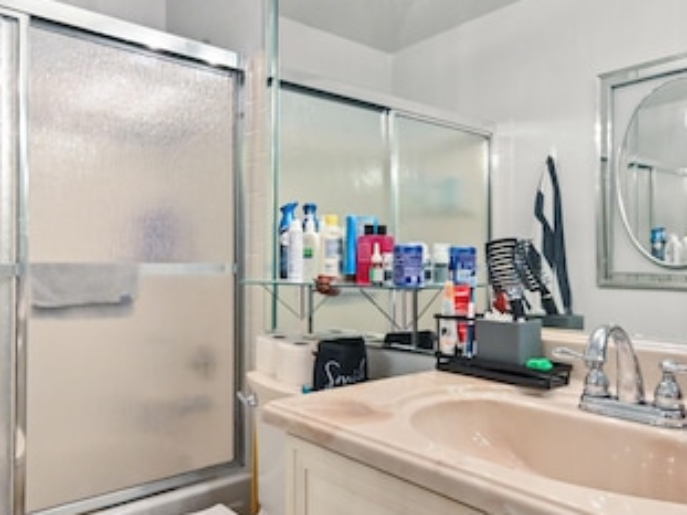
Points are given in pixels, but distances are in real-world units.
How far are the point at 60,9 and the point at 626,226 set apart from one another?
5.25ft

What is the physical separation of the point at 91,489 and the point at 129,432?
0.20m

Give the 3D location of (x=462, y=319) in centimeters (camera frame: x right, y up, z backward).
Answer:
(26, -14, -131)

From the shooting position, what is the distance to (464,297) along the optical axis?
1393mm

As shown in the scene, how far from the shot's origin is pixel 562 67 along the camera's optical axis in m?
1.23

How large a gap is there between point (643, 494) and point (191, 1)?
219cm

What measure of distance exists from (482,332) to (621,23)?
0.66m

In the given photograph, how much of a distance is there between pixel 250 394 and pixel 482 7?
1.32 metres

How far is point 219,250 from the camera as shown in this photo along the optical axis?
199 cm

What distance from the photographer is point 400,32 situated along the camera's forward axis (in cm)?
155

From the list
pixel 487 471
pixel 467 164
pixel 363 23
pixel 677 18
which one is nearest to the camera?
pixel 487 471

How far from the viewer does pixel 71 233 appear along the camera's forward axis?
1668 millimetres

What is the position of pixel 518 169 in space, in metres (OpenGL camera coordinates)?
(0.38, 0.19, -1.29)

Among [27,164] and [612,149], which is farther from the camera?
[27,164]

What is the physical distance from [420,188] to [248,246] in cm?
75

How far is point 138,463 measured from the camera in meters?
1.80

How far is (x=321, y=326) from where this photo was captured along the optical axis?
173 centimetres

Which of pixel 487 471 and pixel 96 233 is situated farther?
pixel 96 233

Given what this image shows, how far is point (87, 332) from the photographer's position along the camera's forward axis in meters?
1.70

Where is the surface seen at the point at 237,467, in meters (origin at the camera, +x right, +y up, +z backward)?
(-0.39, -0.77, -2.04)

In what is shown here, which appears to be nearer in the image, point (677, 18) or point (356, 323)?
point (677, 18)

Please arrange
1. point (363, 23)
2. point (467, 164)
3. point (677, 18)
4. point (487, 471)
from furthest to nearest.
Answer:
point (363, 23)
point (467, 164)
point (677, 18)
point (487, 471)

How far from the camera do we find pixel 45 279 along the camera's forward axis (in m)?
1.61
